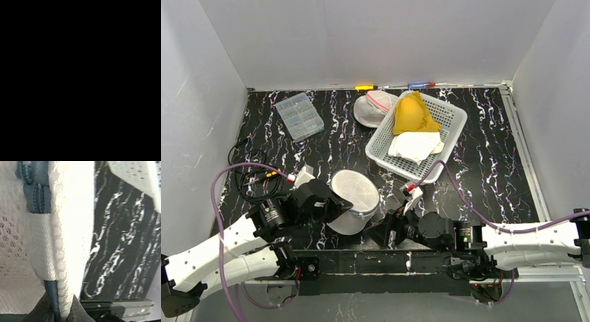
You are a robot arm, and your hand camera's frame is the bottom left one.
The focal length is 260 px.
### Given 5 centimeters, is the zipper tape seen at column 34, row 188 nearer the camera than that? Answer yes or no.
no

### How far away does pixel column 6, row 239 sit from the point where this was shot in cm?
approx. 12.7 centimeters

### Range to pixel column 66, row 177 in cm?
approx. 8.6 centimeters

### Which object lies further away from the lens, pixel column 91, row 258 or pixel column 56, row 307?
pixel column 91, row 258

